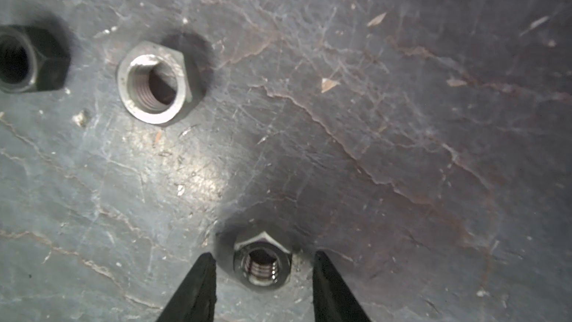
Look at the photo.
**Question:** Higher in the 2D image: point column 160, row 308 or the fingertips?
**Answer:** the fingertips

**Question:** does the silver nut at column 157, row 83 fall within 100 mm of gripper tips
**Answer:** yes

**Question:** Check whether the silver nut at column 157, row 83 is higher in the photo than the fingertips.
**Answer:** yes

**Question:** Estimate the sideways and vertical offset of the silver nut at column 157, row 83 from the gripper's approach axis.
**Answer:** left by 38 mm / up by 60 mm

